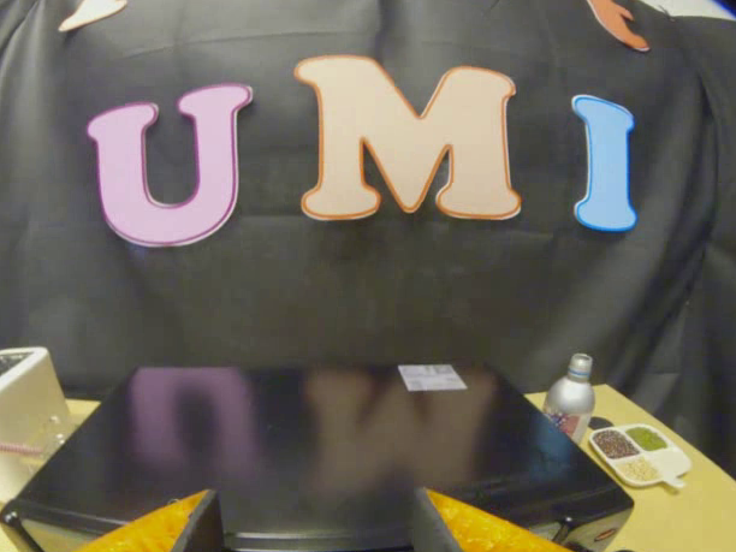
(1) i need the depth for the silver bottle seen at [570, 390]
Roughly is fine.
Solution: 388 mm
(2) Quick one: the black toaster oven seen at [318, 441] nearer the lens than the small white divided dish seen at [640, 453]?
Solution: yes
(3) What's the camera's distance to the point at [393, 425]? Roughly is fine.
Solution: 221 mm
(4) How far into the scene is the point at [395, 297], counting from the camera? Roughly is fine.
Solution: 619 mm
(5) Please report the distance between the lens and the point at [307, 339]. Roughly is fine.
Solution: 617 mm
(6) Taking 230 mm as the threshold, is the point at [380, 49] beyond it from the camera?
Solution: yes
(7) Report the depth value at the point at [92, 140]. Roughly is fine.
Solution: 526 mm
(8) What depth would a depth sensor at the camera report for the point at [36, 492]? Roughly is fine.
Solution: 115 mm
